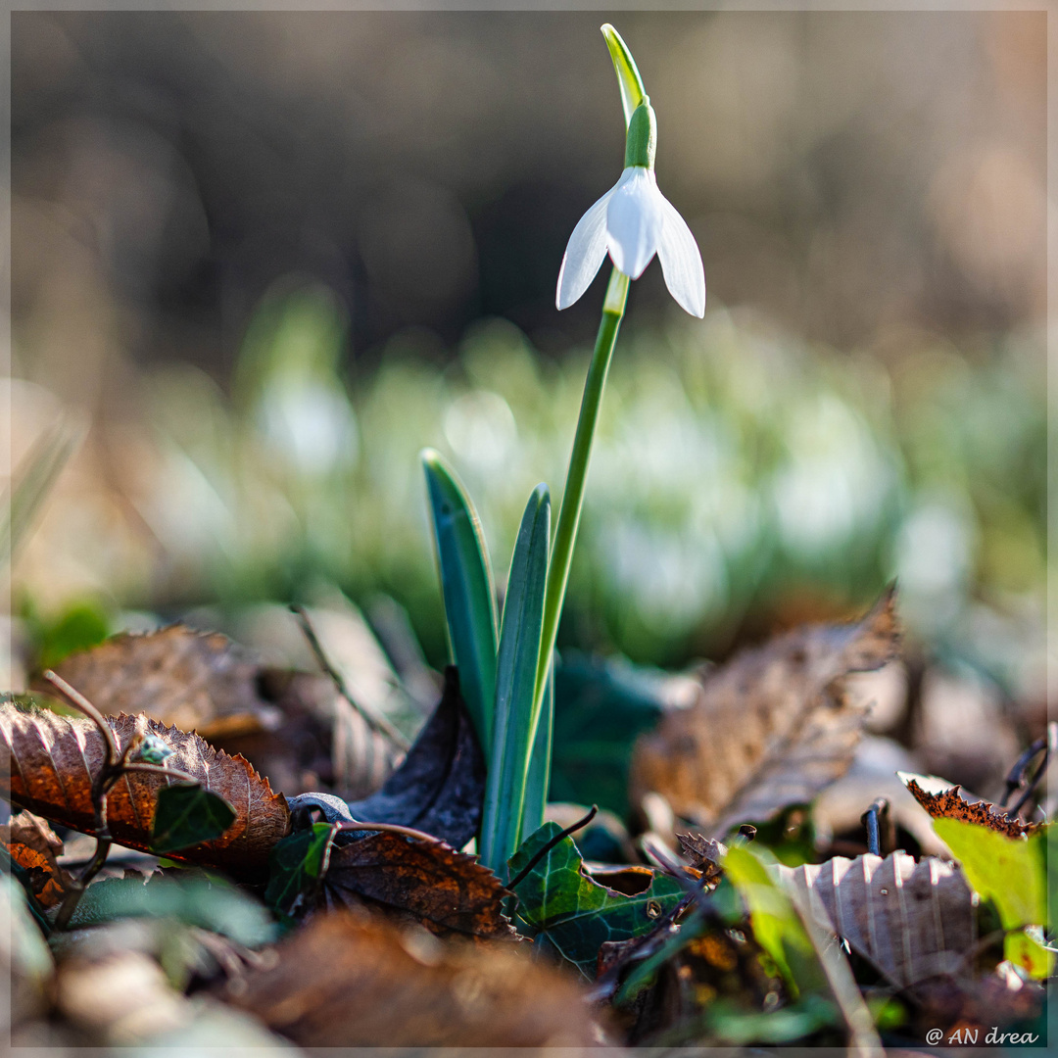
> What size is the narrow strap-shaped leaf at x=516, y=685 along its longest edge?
4.9 centimeters
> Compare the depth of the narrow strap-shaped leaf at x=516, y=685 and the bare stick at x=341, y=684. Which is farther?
the bare stick
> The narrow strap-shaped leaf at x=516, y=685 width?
0.5 centimeters
